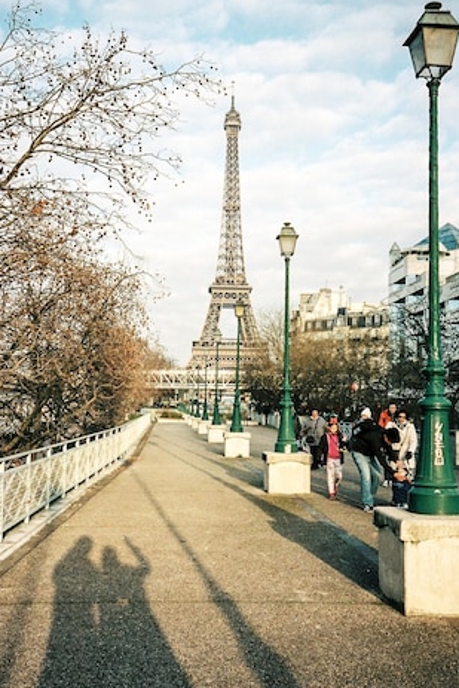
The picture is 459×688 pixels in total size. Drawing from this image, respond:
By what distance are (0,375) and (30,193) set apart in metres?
2.94

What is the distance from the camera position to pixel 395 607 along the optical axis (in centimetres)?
571

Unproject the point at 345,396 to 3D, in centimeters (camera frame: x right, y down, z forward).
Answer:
(802, 361, 4815)

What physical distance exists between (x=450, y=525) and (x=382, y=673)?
153cm

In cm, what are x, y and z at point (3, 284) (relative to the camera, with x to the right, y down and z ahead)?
(-299, -78, 911)

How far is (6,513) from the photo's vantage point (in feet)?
28.5

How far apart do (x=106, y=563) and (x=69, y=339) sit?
4.39 meters

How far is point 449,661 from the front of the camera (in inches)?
176

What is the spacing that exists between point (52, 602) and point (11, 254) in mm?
3620

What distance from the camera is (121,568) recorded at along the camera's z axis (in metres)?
7.09

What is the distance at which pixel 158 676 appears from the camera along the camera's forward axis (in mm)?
4208

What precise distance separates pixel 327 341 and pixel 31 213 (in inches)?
1871

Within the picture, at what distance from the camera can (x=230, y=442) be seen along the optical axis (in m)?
23.1

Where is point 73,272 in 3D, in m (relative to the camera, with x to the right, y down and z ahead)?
(-1.91, -0.87, 8.44)

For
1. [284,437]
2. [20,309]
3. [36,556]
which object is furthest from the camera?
[284,437]

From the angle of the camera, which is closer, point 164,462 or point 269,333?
point 164,462

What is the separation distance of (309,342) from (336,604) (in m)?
47.6

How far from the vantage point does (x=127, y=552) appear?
25.9ft

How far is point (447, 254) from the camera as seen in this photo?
70178mm

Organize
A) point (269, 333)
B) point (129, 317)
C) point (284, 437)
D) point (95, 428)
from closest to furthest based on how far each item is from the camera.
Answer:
point (284, 437) → point (129, 317) → point (95, 428) → point (269, 333)

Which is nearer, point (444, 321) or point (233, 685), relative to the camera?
point (233, 685)

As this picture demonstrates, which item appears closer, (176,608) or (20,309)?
(176,608)

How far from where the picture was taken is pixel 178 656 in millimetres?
4573
